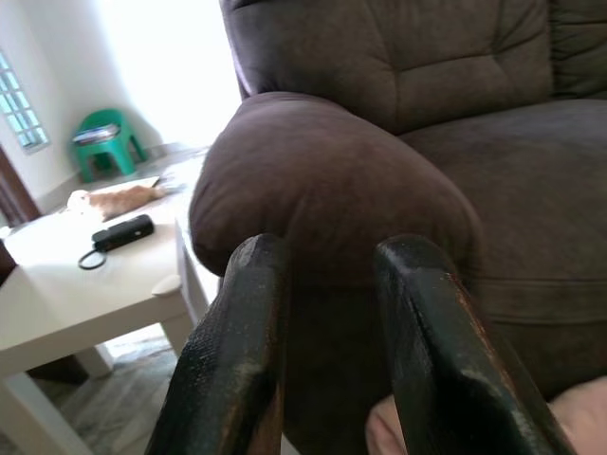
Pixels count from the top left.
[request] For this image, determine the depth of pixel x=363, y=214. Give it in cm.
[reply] 28.8
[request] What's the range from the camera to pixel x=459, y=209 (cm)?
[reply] 31.9
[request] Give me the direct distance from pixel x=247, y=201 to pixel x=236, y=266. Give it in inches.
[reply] 8.3
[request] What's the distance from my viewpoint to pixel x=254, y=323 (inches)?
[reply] 2.4
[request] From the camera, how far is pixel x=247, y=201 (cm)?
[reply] 28.7
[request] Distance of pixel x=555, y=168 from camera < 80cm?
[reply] Yes
